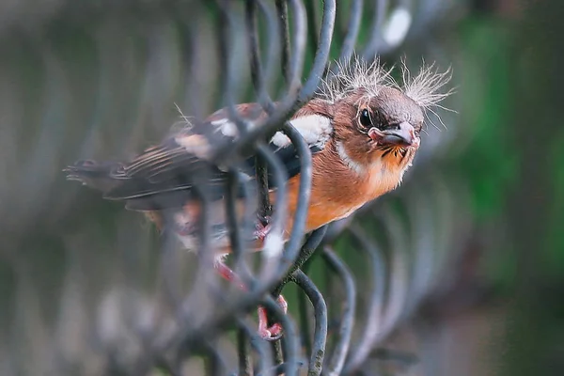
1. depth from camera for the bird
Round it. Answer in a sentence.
It's 0.37 m away.
